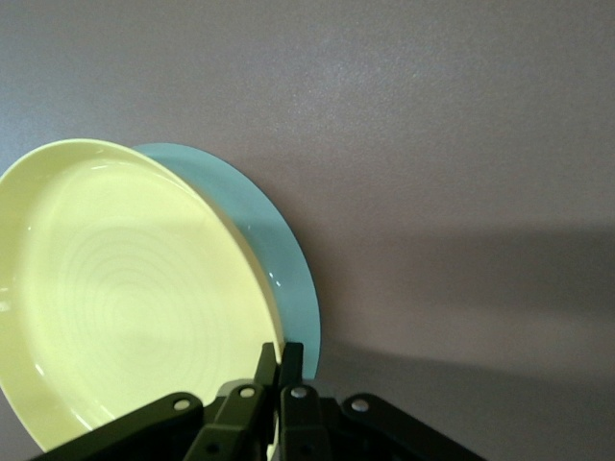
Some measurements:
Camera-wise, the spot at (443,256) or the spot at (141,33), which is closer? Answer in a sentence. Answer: The spot at (443,256) is in front.
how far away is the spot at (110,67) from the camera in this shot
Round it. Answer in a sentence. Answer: The spot at (110,67) sits about 20 cm away.
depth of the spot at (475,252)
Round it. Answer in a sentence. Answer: I'd say 15 cm.
